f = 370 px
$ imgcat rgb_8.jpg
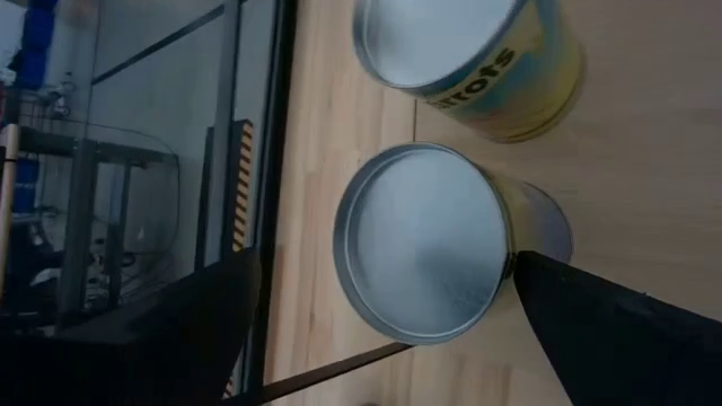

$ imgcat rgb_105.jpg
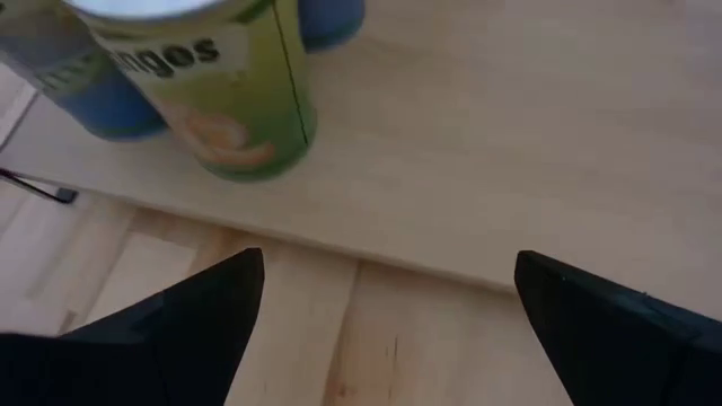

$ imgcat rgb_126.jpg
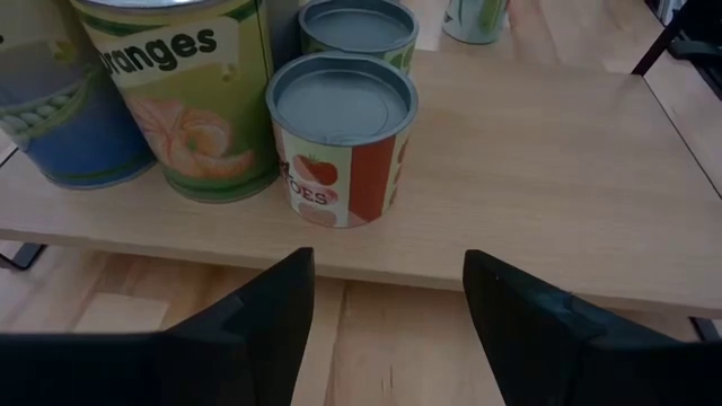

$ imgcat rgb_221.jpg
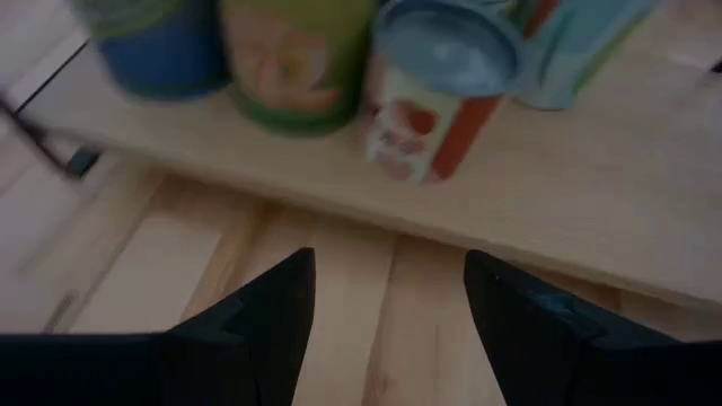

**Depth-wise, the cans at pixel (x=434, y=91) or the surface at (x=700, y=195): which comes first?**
the cans at pixel (x=434, y=91)

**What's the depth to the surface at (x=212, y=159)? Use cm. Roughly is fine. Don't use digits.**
seventeen centimetres

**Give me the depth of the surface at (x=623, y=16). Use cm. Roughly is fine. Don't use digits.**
seventeen centimetres

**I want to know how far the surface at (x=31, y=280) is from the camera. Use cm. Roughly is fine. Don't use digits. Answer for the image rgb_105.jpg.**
twenty centimetres

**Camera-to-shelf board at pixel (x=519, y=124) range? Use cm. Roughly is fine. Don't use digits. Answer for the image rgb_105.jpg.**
twenty-one centimetres

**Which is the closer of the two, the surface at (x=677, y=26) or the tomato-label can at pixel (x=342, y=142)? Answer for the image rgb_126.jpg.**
the tomato-label can at pixel (x=342, y=142)

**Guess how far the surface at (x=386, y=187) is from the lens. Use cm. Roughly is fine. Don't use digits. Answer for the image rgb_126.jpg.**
eighteen centimetres

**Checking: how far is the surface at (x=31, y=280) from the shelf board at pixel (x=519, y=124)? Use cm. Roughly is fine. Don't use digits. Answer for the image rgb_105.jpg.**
twenty-nine centimetres

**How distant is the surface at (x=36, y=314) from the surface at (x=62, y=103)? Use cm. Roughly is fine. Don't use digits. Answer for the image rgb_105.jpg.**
twelve centimetres

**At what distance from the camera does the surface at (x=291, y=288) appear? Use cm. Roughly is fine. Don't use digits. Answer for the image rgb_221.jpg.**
eight centimetres

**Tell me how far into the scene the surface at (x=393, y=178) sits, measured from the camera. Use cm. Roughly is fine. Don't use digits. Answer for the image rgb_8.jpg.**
fourteen centimetres

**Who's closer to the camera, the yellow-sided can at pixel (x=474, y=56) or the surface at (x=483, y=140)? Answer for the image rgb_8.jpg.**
the yellow-sided can at pixel (x=474, y=56)

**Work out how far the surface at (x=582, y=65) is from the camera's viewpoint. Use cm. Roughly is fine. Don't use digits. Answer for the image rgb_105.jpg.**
twenty-two centimetres

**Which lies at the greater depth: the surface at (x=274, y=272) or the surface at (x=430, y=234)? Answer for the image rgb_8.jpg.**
the surface at (x=274, y=272)

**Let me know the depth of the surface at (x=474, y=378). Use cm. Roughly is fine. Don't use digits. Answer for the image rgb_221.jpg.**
eighteen centimetres

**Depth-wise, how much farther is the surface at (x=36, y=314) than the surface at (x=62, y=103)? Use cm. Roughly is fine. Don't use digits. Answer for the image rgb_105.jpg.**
four centimetres

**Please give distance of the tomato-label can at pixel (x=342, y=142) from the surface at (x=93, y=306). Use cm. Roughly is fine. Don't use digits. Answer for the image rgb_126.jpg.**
seventeen centimetres

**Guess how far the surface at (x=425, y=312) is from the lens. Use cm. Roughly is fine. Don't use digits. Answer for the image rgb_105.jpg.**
twenty-one centimetres

